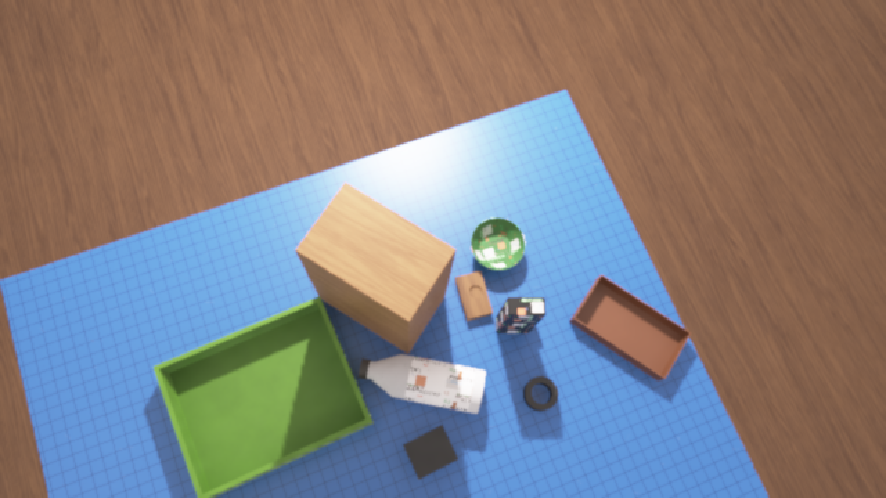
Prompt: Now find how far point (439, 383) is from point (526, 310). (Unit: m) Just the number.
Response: 0.17

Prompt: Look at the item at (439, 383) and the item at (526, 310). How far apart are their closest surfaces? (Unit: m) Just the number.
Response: 0.07

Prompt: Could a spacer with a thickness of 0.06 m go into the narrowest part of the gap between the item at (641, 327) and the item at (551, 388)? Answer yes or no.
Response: yes

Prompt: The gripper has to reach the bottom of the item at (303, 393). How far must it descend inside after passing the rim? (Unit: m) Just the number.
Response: 0.05

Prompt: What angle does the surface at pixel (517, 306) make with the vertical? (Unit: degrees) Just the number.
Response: 89

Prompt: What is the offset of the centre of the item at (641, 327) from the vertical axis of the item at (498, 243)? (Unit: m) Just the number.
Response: 0.25

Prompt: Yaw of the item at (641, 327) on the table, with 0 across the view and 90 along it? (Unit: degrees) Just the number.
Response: 34

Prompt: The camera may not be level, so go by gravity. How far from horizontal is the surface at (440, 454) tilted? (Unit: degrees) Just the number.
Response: 0

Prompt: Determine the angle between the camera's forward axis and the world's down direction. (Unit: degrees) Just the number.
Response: 17

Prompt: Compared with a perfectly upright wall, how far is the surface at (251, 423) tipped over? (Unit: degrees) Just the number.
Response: 90

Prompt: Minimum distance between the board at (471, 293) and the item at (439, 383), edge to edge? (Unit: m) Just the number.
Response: 0.08

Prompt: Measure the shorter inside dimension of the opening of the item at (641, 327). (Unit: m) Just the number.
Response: 0.08

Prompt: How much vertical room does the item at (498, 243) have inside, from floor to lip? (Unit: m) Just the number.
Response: 0.03

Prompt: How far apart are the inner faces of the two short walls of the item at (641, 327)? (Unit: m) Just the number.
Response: 0.16

